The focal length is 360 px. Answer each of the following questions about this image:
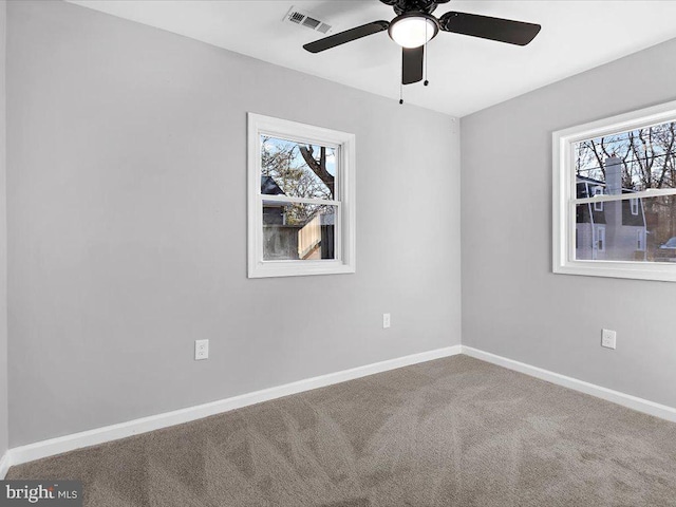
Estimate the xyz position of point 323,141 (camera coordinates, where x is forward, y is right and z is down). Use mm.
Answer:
(2963, -117, -921)

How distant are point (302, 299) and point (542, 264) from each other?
2.05m

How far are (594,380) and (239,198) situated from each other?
2963mm

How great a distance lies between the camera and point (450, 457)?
1.92m

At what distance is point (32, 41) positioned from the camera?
189 cm

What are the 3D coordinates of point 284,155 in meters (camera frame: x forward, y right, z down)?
(2.86, -0.42, -0.77)

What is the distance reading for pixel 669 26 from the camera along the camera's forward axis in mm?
2184

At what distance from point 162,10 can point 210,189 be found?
1.03 m

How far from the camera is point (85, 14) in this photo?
6.61 feet

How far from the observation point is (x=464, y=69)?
8.97 feet

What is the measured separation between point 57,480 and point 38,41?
222 cm

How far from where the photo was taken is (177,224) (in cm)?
229

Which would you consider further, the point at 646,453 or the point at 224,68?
the point at 224,68

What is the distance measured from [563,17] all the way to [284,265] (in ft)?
7.77

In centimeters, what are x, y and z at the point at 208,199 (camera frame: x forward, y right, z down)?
(240, -86, -36)

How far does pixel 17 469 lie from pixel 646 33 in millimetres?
4314

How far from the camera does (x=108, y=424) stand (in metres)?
2.09

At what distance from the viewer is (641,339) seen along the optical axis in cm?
248

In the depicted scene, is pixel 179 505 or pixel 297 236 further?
pixel 297 236

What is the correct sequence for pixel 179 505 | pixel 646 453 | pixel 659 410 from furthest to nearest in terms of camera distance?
pixel 659 410, pixel 646 453, pixel 179 505

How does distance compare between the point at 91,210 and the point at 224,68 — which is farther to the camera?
the point at 224,68

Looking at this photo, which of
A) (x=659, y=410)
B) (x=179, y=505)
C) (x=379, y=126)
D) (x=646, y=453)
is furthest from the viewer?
(x=379, y=126)

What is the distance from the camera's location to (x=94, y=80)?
6.70 ft
